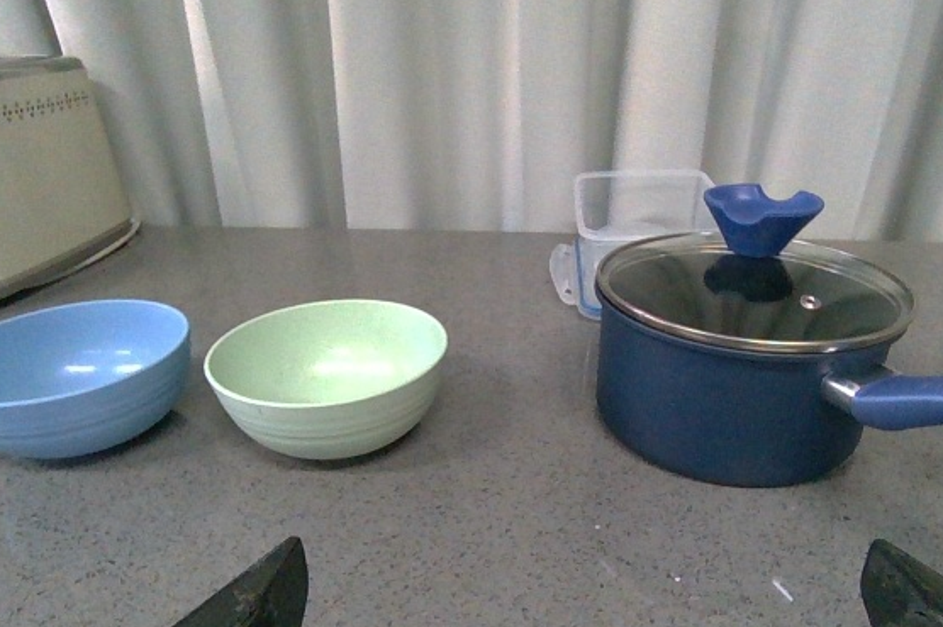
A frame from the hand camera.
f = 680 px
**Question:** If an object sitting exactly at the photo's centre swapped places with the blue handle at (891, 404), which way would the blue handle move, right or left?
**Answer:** Left

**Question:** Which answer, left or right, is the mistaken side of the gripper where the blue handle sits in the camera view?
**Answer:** Left

